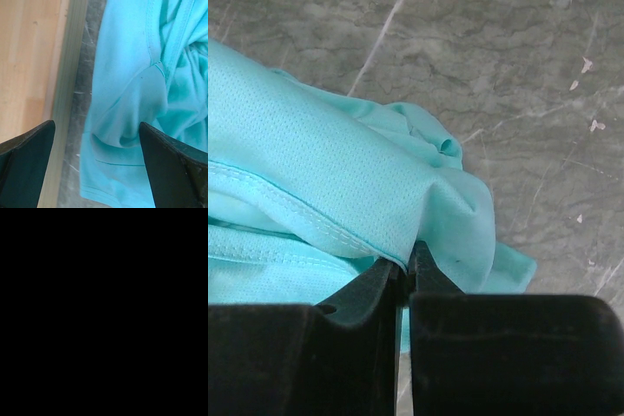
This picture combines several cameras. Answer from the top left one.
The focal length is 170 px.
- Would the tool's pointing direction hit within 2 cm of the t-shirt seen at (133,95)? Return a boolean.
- false
